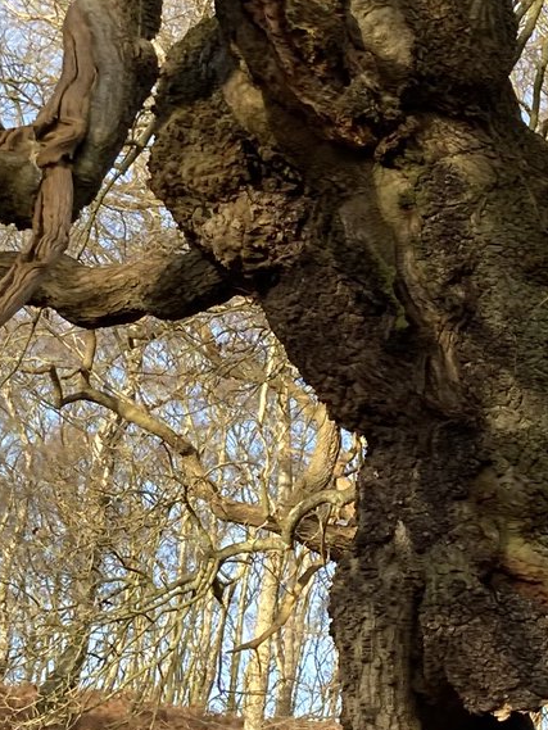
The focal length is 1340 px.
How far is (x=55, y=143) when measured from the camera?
13.2 ft

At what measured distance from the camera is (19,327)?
44.8ft

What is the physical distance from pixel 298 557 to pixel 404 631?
9.62 m

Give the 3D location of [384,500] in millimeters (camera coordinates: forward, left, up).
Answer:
(5242, -431, -533)

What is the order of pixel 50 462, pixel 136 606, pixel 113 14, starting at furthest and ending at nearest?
1. pixel 50 462
2. pixel 136 606
3. pixel 113 14

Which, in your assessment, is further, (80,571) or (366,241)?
(80,571)

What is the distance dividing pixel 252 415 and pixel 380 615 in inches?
555

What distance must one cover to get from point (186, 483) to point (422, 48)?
6.25 meters

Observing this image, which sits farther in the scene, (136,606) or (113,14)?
(136,606)

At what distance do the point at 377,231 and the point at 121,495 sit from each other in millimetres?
6015

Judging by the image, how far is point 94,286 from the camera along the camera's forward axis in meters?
5.37

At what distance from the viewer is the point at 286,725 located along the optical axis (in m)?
19.5

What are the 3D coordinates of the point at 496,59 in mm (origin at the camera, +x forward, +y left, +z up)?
(5059, -826, 1136)

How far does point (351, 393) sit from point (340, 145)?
967 mm

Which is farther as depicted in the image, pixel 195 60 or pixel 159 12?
pixel 195 60

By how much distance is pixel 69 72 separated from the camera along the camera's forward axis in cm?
416

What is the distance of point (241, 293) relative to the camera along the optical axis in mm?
5664

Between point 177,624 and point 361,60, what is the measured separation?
5.57 metres

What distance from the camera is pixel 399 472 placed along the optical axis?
5.24 metres

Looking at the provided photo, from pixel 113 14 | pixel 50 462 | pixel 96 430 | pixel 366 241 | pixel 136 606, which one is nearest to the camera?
pixel 113 14

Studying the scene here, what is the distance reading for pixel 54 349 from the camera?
17957mm

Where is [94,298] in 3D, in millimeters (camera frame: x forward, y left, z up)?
(5373, 720, 266)

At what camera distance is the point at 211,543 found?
1086cm
